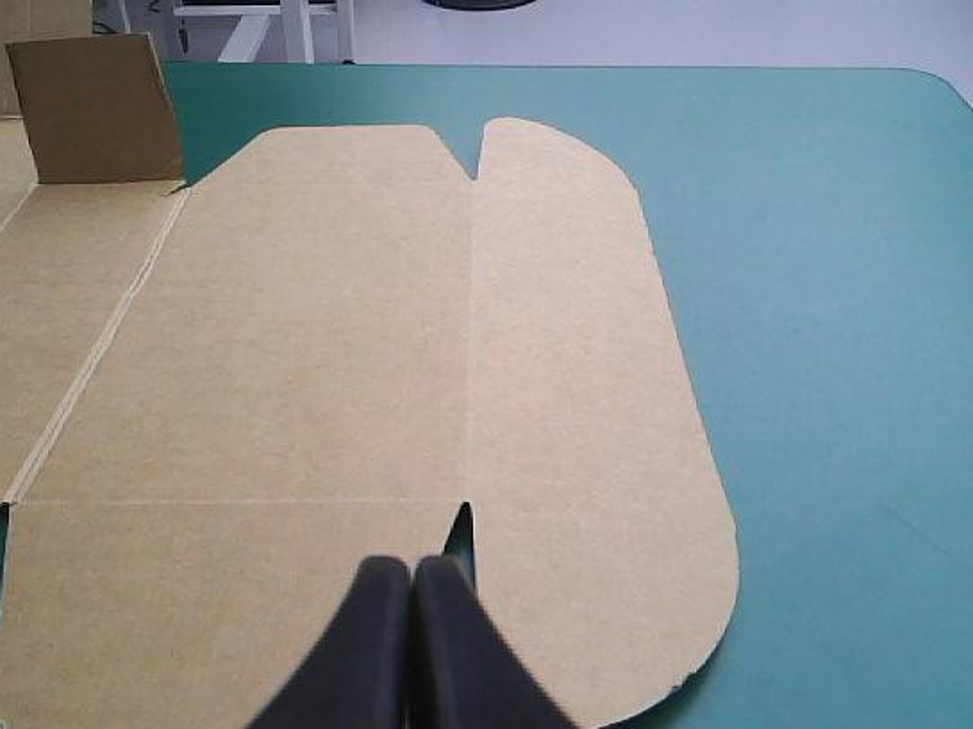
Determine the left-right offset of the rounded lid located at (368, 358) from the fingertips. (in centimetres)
1.7 cm left, more or less.
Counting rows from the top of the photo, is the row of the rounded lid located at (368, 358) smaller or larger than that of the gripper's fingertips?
The row number is smaller for the rounded lid located at (368, 358).
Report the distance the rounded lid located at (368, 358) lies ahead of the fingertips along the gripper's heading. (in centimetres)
Roughly 30.0 cm ahead of the tips.
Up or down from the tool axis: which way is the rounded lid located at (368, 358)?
It's down in the gripper's frame.
